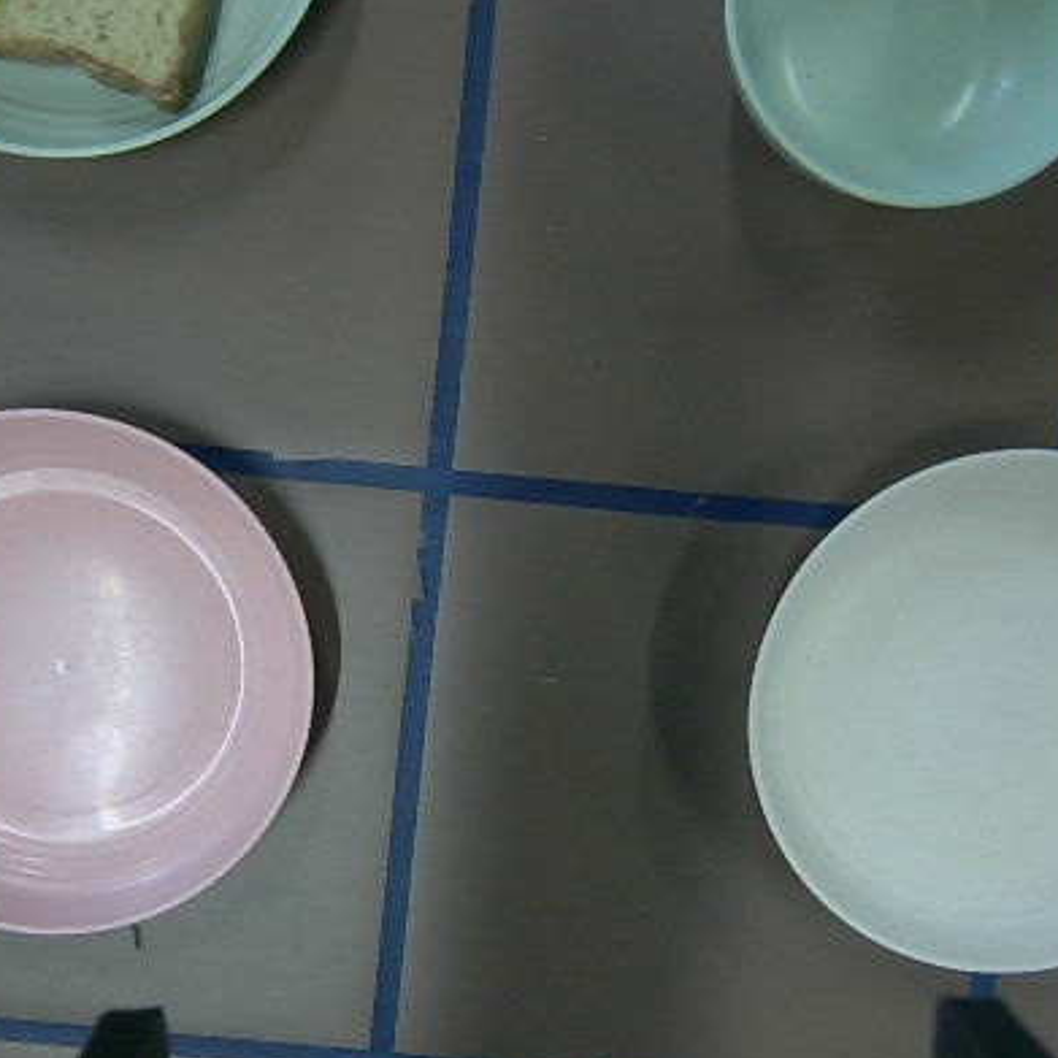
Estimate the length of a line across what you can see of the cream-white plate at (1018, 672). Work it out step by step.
True size ≈ 20.2 cm
Edges: (1014, 450), (1014, 970)
Size in the image = 970 − 450 = 520 px
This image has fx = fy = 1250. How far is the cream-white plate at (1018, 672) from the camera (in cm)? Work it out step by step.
Distance from the camera = focal length × true size / size in the image = 1250 × 20.2 / 520 = 48.6 cm
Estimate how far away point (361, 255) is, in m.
0.479
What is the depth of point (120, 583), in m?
0.495
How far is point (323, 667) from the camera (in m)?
0.500
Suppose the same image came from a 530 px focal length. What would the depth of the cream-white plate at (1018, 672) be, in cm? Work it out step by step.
Distance from the camera = focal length × true size / size in the image = 530 × 20.2 / 520 = 20.6 cm
